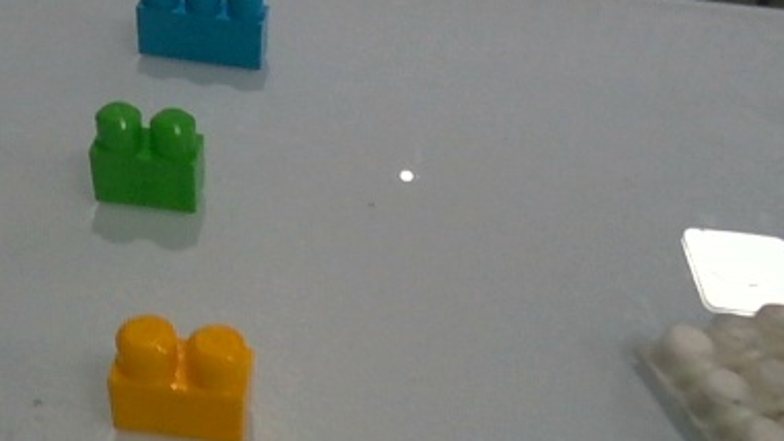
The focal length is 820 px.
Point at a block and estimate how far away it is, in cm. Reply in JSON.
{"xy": [206, 27], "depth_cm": 62.1}
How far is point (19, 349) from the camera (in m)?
0.439
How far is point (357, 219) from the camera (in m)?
0.529
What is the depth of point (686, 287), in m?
0.508
